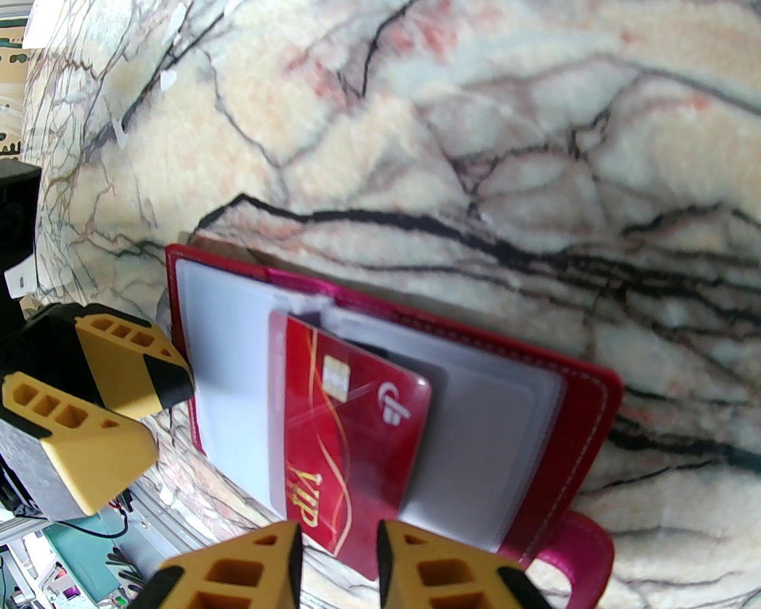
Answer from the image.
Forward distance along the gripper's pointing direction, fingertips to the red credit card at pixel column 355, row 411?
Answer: Around 0.8in
